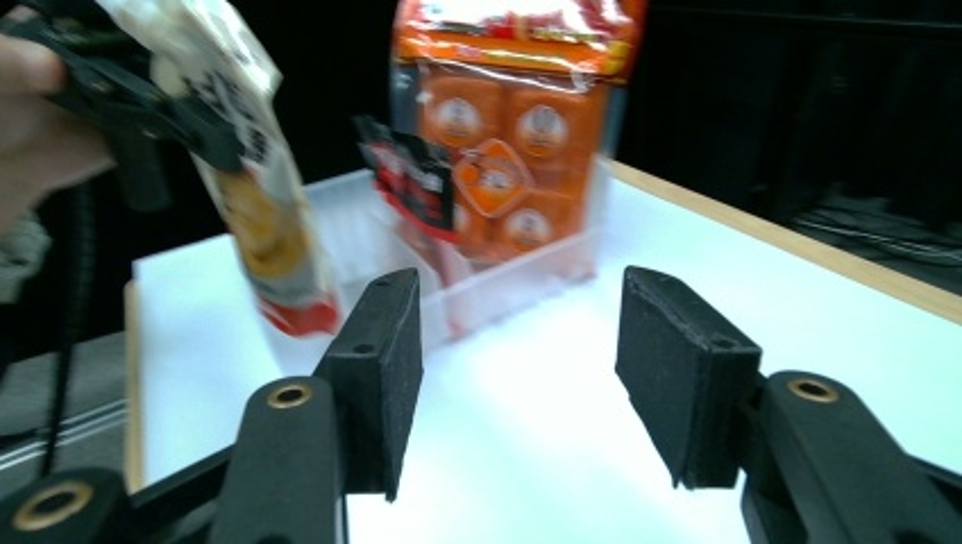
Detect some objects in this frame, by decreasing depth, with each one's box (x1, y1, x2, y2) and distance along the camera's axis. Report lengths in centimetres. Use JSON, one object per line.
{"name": "clear plastic bin", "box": [306, 163, 608, 349], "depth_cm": 41.9}
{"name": "orange snack bag", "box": [393, 0, 647, 265], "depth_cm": 37.8}

